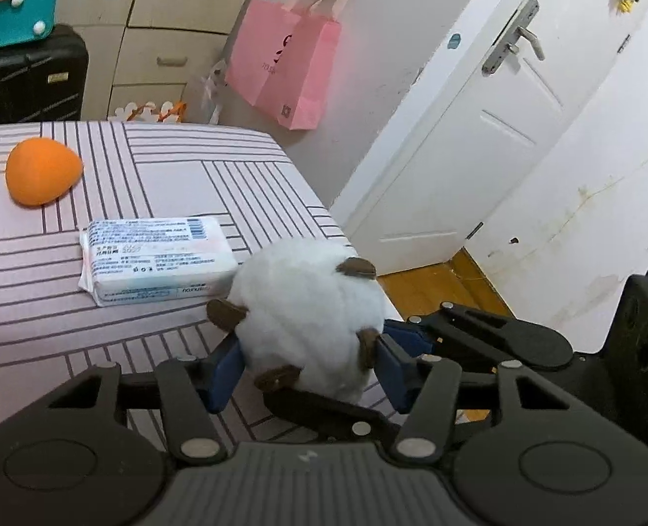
I want to know how far the white plush seen at (311, 316) is from the camera. Answer in cm. A rough figure will do. Use a full sentence.
=> The white plush seen at (311, 316) is at a depth of 14 centimetres.
I want to know how far the point at (217, 92) is from the camera. Answer in cm. A rough figure will do. Use a full sentence.
=> The point at (217, 92) is at a depth of 98 centimetres.
I want to know how far the point at (260, 324) is from the camera. Answer in cm. A rough figure will do. Use a full sentence.
=> The point at (260, 324) is at a depth of 14 centimetres.
I want to know how far the point at (308, 47) is from the camera. Answer in cm. A rough figure will do. Use a full sentence.
=> The point at (308, 47) is at a depth of 67 centimetres.
I want to know how far the point at (385, 247) is from the camera. Answer in cm. A rough figure will do. Use a full sentence.
=> The point at (385, 247) is at a depth of 117 centimetres.
I want to know how far the point at (376, 515) is from the camera. Answer in cm. A rough figure will do. Use a full sentence.
=> The point at (376, 515) is at a depth of 4 centimetres.
What's the distance from my viewpoint to the point at (407, 309), in cm? A rough figure will do. Use a full sentence.
=> The camera is separated from the point at (407, 309) by 134 centimetres.
The point at (122, 41) — depth, in cm? A rough figure will do. Use a full sentence.
=> The distance between the lens and the point at (122, 41) is 74 centimetres.
